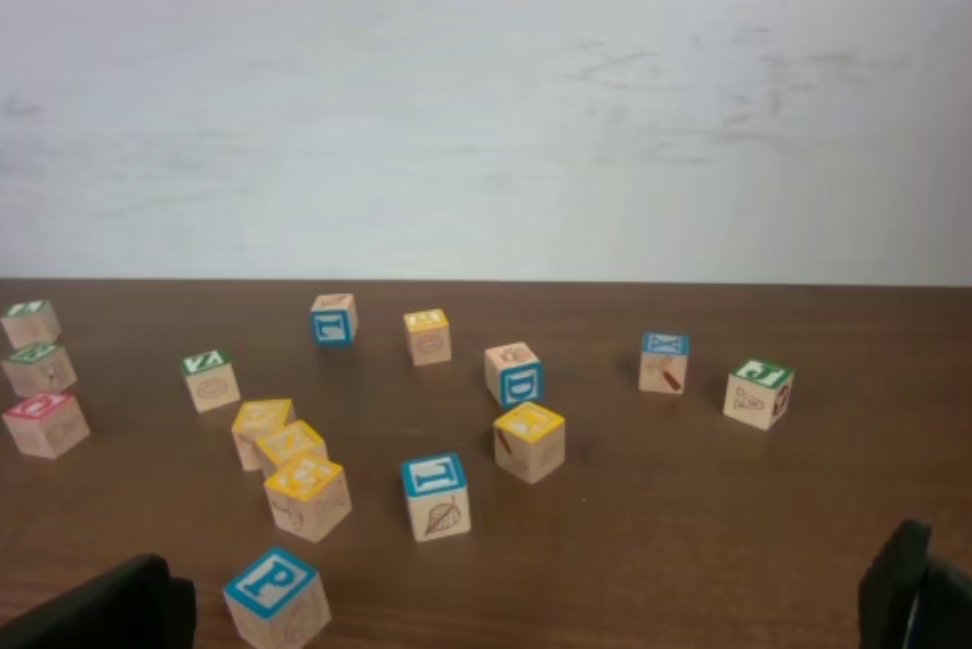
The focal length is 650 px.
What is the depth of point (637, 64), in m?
0.521
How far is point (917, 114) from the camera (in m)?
0.511
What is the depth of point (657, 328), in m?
0.530
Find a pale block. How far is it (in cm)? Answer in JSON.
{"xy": [274, 598], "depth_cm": 27.0}
